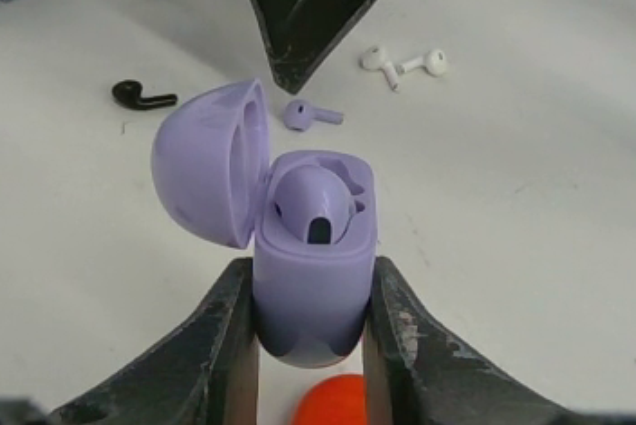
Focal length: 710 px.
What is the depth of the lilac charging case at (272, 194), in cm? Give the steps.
Actual span ≈ 4.6 cm
Edge pixels: (203, 96), (362, 322)
Span in the image = √((362 − 203)² + (322 − 96)²) = 276 px
Distance = focal length × actual span ÷ span in the image = 710 × 4.6 ÷ 276 = 11.8 cm
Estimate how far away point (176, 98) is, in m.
0.360
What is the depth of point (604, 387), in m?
0.309
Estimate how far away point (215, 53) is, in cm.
39.8
